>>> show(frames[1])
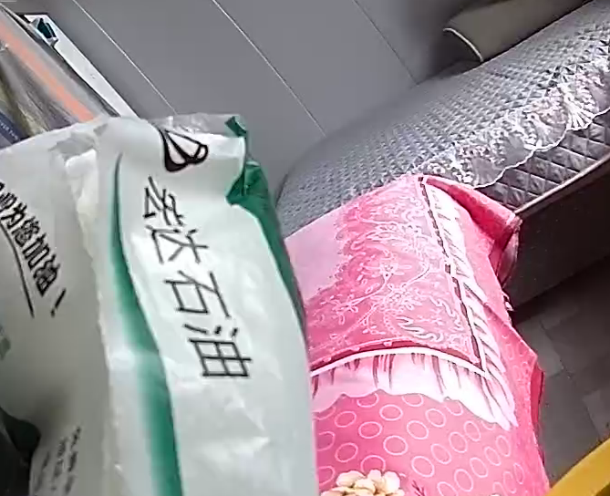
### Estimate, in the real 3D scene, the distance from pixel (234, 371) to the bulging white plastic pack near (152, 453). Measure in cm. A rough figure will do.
About 2cm.

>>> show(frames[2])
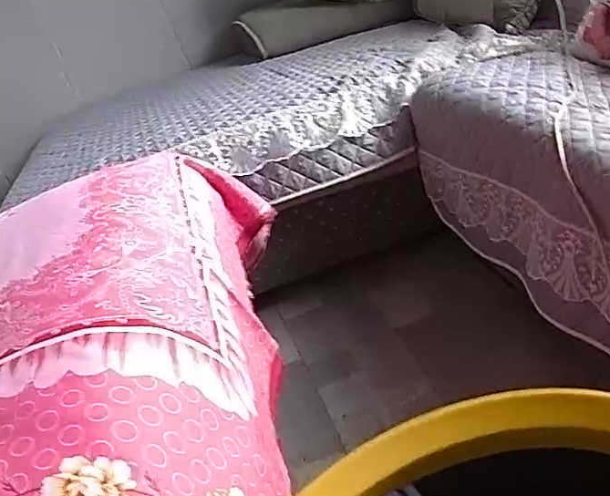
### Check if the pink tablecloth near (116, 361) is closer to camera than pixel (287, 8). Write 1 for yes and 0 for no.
1

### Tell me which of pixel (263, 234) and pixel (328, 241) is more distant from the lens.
Pixel (328, 241).

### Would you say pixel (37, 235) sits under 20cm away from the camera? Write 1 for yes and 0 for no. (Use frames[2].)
0

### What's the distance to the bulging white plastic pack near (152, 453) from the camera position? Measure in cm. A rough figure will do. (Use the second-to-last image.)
About 7cm.

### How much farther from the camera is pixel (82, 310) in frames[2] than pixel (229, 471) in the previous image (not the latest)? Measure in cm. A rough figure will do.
29cm.

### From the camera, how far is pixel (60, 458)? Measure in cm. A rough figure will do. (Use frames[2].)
About 25cm.

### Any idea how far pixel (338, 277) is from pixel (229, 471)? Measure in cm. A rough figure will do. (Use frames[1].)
About 47cm.

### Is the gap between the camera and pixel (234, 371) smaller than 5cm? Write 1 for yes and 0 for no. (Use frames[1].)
0

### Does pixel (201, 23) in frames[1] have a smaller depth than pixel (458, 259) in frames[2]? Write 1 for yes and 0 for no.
0

